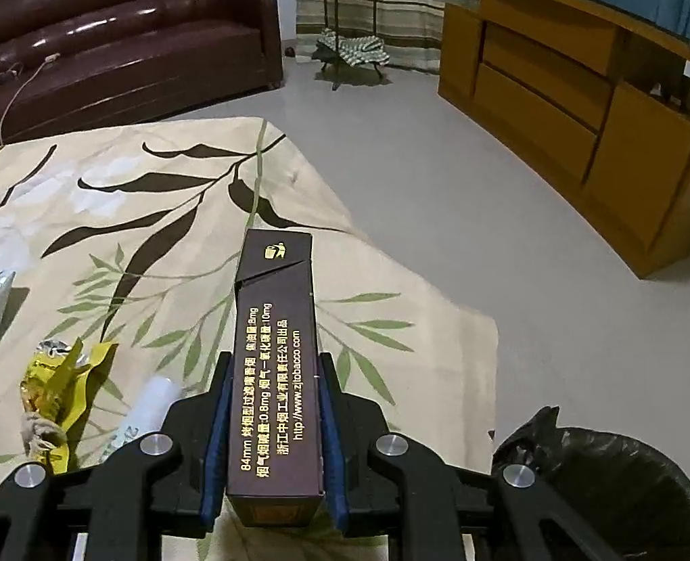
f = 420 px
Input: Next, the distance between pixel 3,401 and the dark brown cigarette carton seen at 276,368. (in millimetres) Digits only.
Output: 150
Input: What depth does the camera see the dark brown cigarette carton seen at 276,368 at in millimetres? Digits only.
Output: 105
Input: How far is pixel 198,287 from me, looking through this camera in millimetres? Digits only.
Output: 200
